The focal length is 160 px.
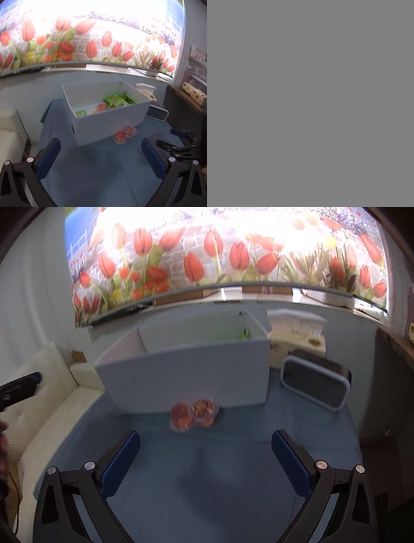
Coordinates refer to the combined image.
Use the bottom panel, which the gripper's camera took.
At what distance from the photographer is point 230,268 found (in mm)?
375

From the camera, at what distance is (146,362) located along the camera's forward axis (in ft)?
0.722

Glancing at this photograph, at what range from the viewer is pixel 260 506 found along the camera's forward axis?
0.448 ft

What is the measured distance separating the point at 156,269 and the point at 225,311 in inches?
12.03

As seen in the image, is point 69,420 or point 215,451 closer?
point 215,451

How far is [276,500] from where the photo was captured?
138mm

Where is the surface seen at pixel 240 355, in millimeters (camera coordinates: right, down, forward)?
(49, -40, 211)

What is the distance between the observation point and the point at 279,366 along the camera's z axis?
323 millimetres

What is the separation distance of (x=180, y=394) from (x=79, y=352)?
118.6 cm

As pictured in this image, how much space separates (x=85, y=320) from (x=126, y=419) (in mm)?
683

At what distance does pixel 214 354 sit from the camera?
8.31 inches

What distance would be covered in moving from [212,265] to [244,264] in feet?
0.310

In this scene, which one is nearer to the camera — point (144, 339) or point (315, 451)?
point (315, 451)

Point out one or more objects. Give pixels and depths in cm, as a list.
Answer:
- tissue box [297, 336]: 28.0 cm
- white box [186, 378]: 23.6 cm
- grey-rimmed bin [314, 382]: 22.5 cm

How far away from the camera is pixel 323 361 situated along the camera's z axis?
0.723 ft

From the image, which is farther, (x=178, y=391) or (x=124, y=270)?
(x=124, y=270)

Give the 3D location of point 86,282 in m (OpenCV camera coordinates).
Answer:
(-0.557, -0.487, 0.473)

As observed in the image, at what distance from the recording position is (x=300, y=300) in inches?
15.94
